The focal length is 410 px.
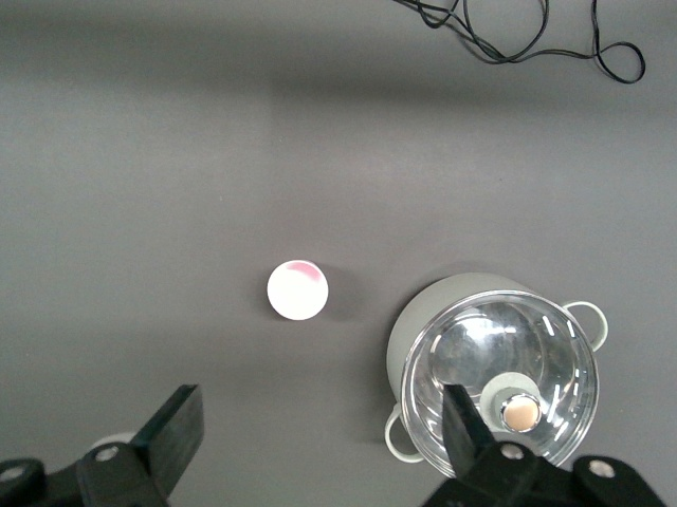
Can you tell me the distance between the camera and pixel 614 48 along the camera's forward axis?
0.588 metres

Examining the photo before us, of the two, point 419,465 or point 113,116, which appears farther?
point 419,465

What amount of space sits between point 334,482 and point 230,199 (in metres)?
0.462

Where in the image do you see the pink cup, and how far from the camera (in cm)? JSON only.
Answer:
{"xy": [297, 289], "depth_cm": 54.5}

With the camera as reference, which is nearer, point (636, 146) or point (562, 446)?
point (562, 446)

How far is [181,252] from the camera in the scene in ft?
1.940

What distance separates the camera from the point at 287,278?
1.788 ft

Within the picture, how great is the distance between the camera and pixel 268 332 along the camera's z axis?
0.607 m

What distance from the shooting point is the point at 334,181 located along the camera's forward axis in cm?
59.1

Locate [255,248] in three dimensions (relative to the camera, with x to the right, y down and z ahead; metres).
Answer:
(-0.125, -0.009, 0.595)

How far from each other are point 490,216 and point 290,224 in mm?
294

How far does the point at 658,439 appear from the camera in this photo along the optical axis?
2.119ft

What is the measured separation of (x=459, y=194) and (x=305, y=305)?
0.276m

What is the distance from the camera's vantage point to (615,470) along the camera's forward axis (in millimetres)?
94

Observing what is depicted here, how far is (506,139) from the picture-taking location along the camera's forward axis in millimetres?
594

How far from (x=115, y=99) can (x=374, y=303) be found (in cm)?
46.9

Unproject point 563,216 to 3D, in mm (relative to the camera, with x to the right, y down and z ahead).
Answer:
(331, -58, 607)

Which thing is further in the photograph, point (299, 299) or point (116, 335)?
point (116, 335)
